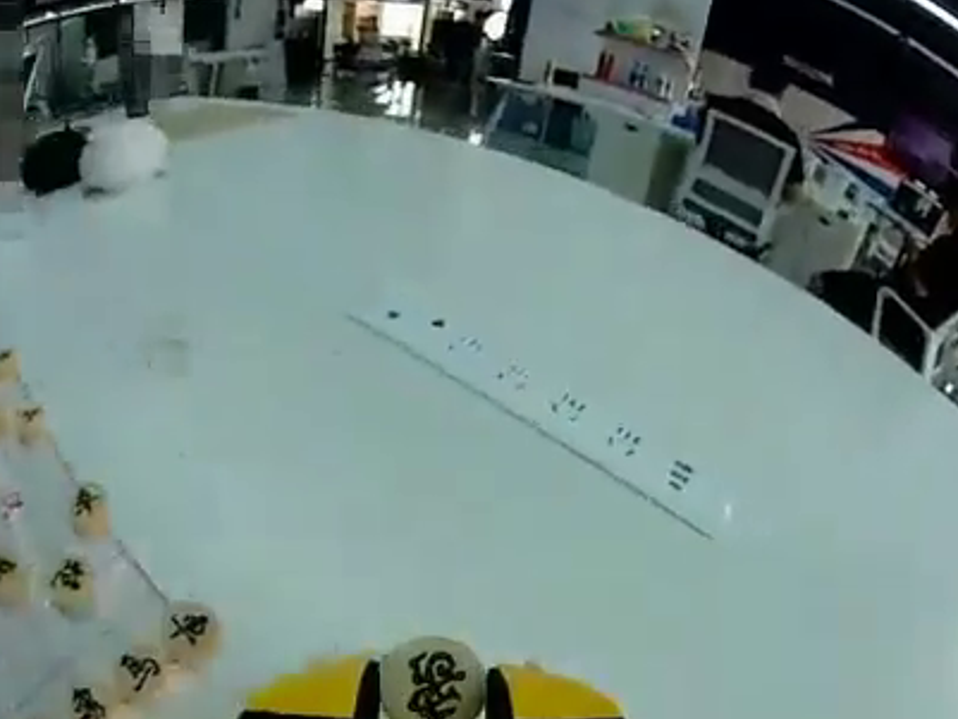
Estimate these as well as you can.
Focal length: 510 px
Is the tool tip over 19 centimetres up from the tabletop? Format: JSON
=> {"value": false}
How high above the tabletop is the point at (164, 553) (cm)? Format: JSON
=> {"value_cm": 0.0}
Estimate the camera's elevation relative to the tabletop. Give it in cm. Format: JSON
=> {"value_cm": 20.3}
